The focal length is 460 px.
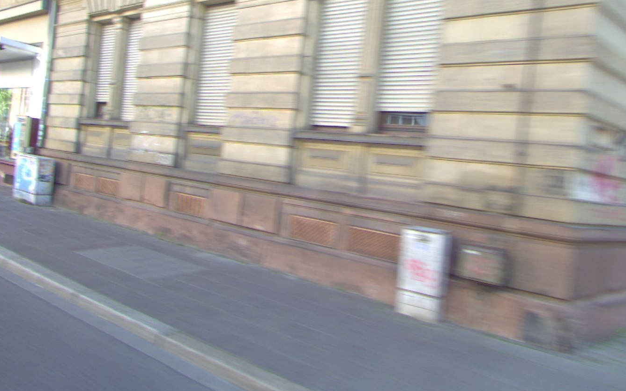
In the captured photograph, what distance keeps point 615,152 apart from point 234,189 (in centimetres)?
521

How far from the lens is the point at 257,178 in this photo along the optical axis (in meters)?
7.07

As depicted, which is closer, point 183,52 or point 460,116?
point 460,116

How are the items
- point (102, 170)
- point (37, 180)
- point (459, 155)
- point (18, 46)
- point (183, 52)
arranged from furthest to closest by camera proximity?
point (18, 46), point (37, 180), point (102, 170), point (183, 52), point (459, 155)

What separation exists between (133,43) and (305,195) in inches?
237

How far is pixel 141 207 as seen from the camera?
896 centimetres

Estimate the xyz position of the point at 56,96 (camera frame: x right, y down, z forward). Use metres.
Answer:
(-5.93, -2.22, 11.49)

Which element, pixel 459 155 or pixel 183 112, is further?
pixel 183 112

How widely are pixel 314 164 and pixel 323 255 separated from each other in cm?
132

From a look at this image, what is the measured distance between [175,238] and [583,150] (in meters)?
6.31

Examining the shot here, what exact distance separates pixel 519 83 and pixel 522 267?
1.85 meters

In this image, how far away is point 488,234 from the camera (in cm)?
472

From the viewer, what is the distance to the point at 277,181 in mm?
6780

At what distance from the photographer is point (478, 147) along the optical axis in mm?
4851

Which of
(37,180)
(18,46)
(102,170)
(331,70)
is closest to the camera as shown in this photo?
(331,70)

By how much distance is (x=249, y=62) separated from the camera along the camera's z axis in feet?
23.8

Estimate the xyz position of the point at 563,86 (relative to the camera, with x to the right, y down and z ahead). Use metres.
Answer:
(2.50, -1.05, 4.34)

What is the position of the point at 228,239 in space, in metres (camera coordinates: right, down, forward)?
(-1.25, 0.65, 7.17)

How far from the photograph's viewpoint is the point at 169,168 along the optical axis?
28.0 ft

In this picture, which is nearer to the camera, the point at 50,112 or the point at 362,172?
the point at 362,172

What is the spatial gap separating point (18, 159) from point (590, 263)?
11771mm

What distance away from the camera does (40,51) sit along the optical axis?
39.4 feet

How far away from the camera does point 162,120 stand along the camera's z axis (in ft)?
28.7
